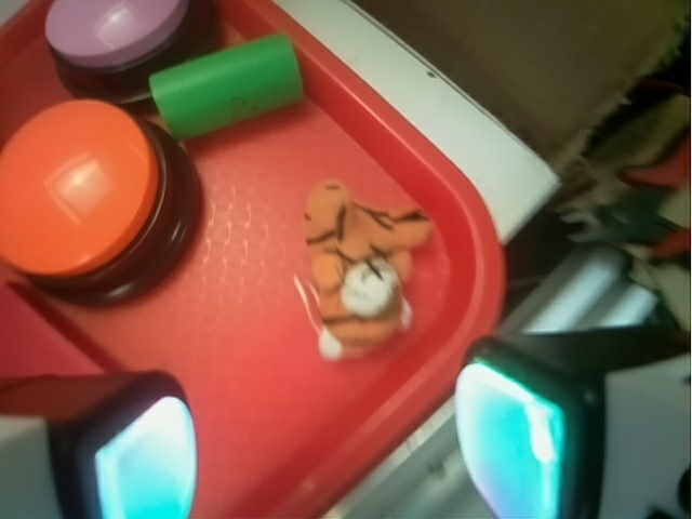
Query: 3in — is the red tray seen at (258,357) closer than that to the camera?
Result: no
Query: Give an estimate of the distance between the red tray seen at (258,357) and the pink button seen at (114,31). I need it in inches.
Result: A string stretched from the red tray seen at (258,357) to the pink button seen at (114,31) would measure 5.9in.
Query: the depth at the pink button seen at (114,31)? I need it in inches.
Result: The distance between the lens and the pink button seen at (114,31) is 5.5in.
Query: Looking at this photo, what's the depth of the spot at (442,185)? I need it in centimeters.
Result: In this image, the depth of the spot at (442,185) is roughly 14.3cm.
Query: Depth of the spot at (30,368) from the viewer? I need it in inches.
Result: The depth of the spot at (30,368) is 5.1in.
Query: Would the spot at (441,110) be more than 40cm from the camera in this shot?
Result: no
